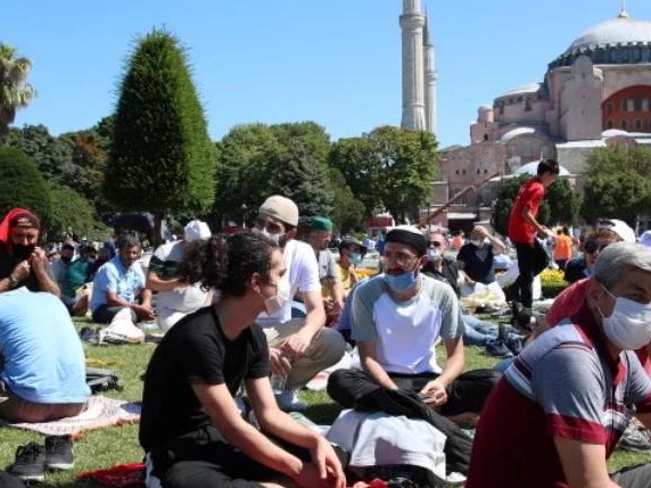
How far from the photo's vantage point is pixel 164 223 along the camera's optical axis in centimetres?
3435

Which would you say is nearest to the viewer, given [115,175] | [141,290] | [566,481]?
[566,481]

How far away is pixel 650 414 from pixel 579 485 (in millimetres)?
609

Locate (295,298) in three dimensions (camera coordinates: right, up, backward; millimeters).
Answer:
(-269, -493, -8755)

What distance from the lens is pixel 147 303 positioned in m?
12.5

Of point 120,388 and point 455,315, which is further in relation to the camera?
point 120,388

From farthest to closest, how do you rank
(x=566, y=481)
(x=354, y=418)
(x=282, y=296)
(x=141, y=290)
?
(x=141, y=290) > (x=282, y=296) > (x=354, y=418) > (x=566, y=481)

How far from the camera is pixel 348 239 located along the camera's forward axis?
13259mm

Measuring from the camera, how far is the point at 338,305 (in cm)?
946

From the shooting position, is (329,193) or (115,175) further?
(329,193)

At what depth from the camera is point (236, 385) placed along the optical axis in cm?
461

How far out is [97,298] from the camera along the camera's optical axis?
1269 centimetres

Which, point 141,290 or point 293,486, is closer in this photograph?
point 293,486

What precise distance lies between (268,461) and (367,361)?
187 centimetres

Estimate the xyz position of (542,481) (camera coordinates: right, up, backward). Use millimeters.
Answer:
(781, -857, -3455)

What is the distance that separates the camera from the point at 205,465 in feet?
14.5

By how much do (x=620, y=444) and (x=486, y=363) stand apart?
3.53 metres

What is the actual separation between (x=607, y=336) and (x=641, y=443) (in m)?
2.91

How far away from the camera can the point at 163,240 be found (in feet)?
96.4

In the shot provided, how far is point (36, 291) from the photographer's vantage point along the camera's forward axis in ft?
24.8

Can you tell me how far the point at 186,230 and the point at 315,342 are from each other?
374 centimetres

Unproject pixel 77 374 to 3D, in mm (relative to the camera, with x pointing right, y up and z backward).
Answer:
(-1737, -921, -6865)

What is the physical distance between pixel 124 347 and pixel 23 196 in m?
27.2
